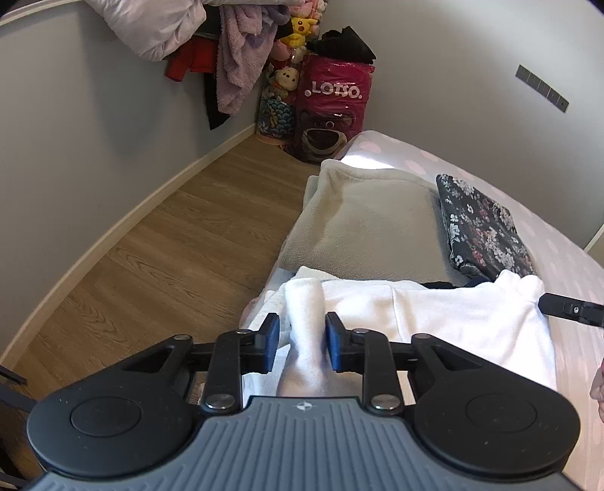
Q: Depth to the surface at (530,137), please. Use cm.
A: 120.9 cm.
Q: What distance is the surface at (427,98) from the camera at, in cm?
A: 135.2 cm.
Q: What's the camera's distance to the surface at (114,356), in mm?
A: 658 mm.
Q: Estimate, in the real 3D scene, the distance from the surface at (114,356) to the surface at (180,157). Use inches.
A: 34.6 in.
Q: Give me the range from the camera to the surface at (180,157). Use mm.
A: 1134 mm.
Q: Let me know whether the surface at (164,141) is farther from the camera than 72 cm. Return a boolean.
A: True
